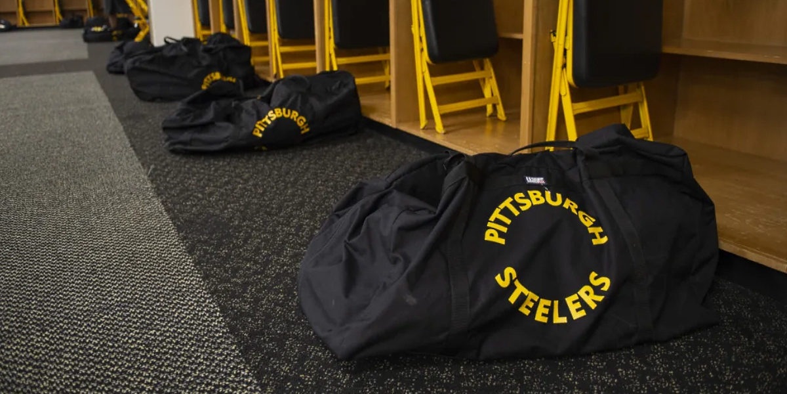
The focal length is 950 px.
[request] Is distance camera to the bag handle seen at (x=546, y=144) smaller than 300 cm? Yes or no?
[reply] Yes
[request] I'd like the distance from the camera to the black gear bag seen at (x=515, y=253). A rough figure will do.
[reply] 199 cm
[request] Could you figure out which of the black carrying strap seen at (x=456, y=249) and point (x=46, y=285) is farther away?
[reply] Point (x=46, y=285)
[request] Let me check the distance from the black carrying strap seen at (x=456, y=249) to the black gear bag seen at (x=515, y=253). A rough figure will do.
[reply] 13 cm
